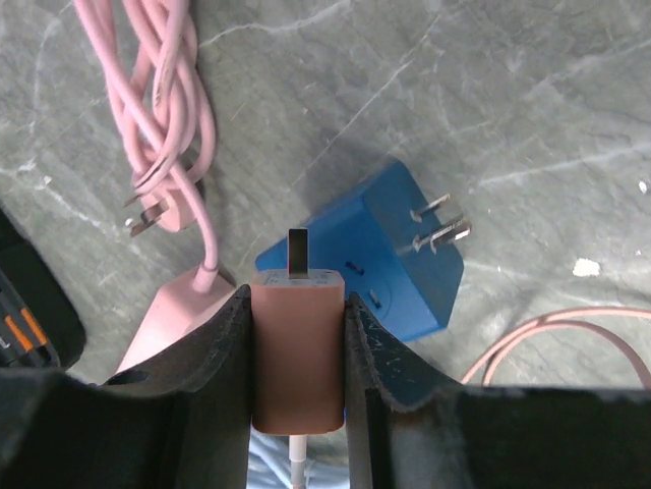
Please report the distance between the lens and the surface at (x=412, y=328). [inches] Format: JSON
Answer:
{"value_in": 6.5}
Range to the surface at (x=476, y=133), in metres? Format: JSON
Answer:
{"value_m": 0.186}
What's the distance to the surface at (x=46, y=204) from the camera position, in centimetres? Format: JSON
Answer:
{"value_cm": 31.7}
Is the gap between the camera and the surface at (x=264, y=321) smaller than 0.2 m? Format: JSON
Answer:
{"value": true}
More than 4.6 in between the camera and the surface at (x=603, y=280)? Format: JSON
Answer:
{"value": true}
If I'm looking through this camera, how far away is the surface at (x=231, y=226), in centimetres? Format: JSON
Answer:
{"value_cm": 25.7}
